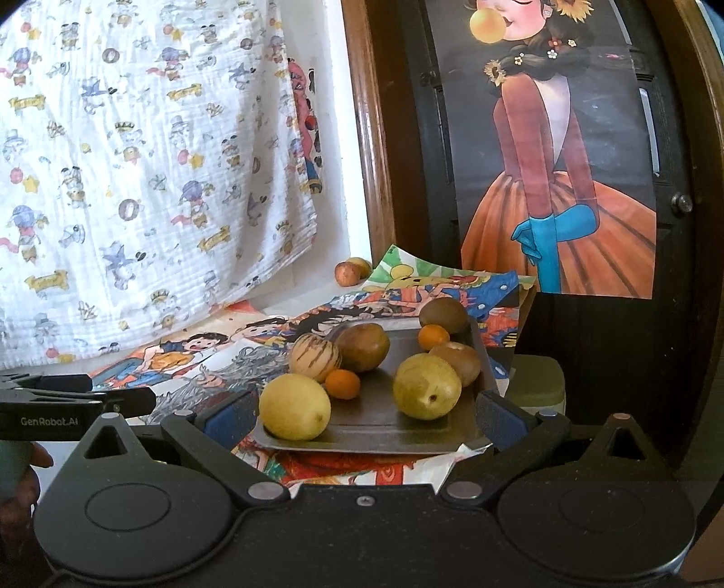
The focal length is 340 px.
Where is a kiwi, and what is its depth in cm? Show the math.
Position in the image: (446, 313)
Opposite edges: (422, 308), (468, 320)
Size in pixels = sqrt((468 - 422)^2 + (320 - 308)^2) = 48 px
Real size: about 6.3 cm
Depth = focal length * real size / size in pixels = 340 * 6.3 / 48 = 44.6 cm
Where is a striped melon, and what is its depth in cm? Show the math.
Position in the image: (315, 356)
Opposite edges: (292, 349), (340, 366)
Size in pixels = sqrt((340 - 292)^2 + (366 - 349)^2) = 51 px
Real size: about 4.9 cm
Depth = focal length * real size / size in pixels = 340 * 4.9 / 51 = 32.7 cm
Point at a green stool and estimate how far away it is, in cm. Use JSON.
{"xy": [536, 386], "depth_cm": 73.2}
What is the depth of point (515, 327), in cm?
41.9
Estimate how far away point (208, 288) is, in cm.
54.6
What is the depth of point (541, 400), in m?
0.701
